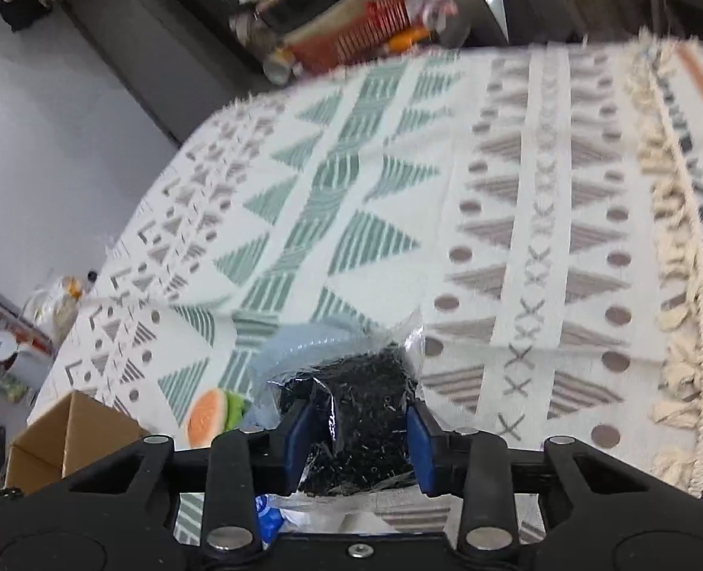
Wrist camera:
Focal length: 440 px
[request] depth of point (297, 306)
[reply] 14.0 inches
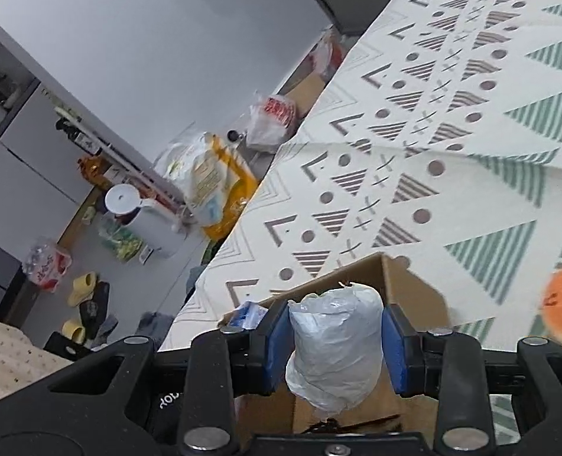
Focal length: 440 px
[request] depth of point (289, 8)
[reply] 59.0 inches
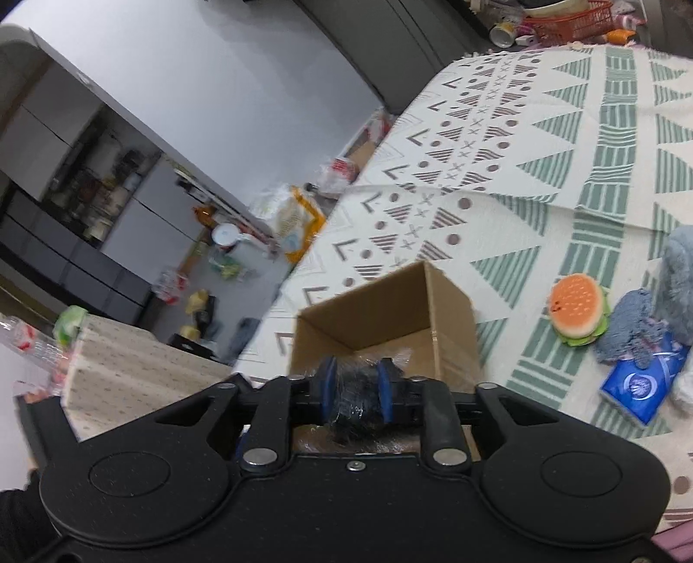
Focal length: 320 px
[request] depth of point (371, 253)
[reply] 17.2 inches
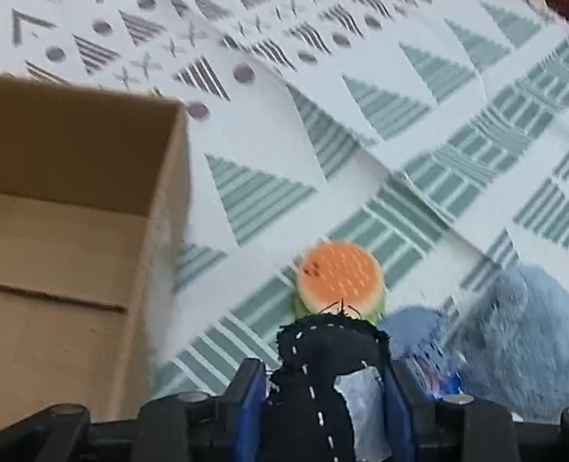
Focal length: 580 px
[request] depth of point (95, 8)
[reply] 17.6 inches
